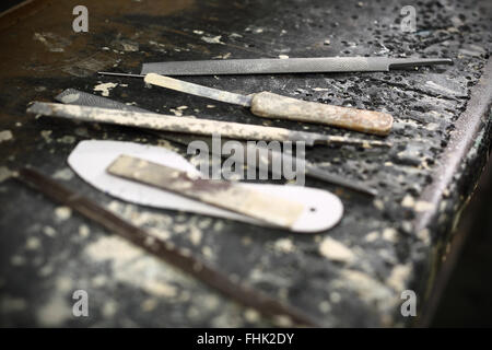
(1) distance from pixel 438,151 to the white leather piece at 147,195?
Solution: about 27.4cm
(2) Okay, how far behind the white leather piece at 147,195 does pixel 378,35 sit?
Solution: about 22.7cm
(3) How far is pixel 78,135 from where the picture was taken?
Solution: about 55.8cm
